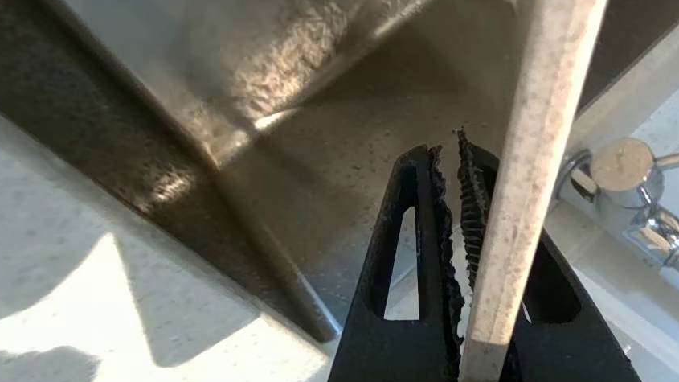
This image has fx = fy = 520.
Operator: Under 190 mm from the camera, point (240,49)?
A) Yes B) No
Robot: B)
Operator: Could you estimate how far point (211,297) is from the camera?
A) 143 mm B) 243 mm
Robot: B)
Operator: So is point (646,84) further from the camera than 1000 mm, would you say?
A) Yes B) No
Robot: B)
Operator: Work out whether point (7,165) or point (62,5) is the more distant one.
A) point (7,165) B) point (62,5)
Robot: B)
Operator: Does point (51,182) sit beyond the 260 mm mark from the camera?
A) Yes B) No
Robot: B)
